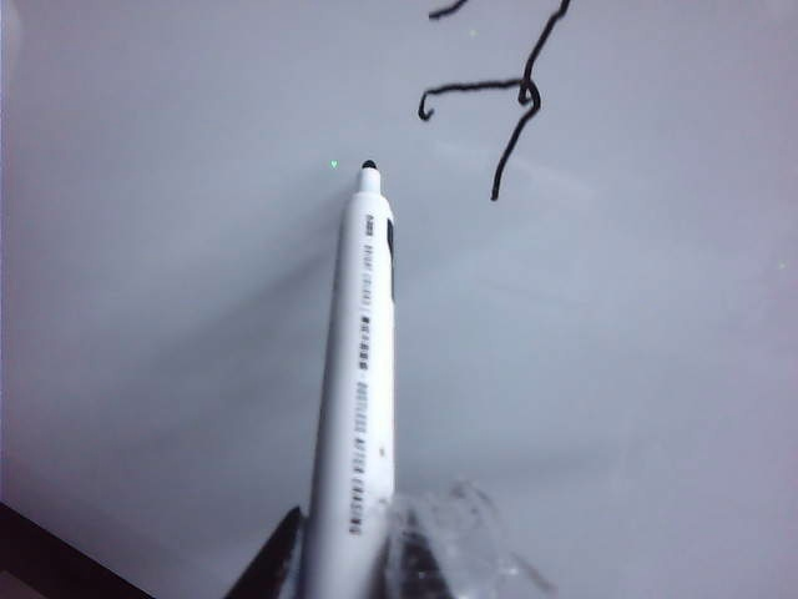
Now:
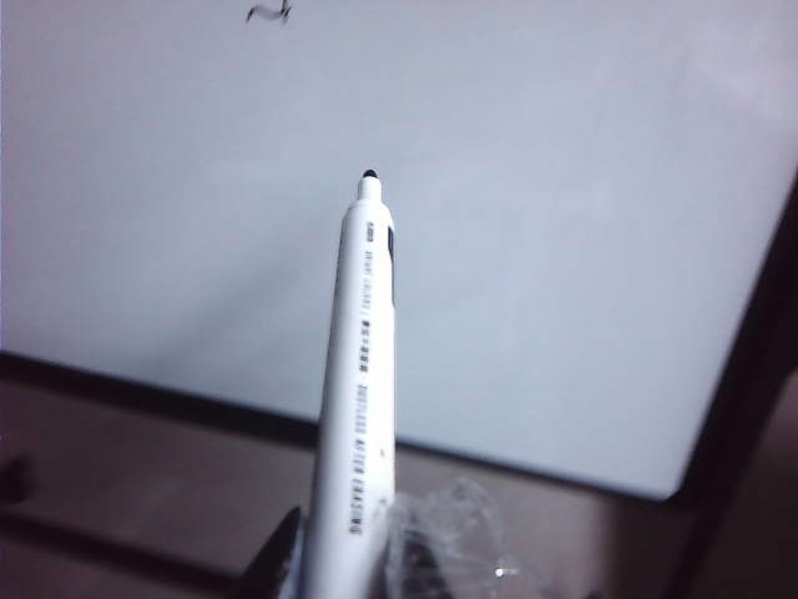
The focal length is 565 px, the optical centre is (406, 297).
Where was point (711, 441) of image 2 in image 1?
out of view
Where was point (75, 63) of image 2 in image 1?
[85, 202]
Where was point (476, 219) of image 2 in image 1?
out of view
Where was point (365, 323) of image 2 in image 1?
moved
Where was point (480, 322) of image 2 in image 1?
out of view
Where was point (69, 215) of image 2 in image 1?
[63, 396]
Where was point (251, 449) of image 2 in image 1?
out of view
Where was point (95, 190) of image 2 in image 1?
[101, 377]
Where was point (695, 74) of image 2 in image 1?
out of view
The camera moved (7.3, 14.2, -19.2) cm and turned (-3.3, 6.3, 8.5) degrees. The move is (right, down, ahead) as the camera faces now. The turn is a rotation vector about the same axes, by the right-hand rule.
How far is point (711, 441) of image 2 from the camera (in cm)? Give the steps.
Same point in image 1: out of view, so can't triangulate
Depth by eye: about 45.2 cm
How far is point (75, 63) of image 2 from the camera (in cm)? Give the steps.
Same point in image 1: (85, 202)
Lens distortion: small
Corrected for the turn = (85, 202) rotated by (3.3, -6.3, -8.5) degrees = (-21, 218)
Parallax in y = 218 - 63 = 155 px
Pixels from centre = 218 - 297 = -79 px
Depth = (focal length * move down - pixels from centre * move ahead) / parallax = (565 * 14.2 - (-79) * (-19.2)) / 155 = (8023 - 1516.8) / 155 = 6506.2 / 155 = 42.0 cm
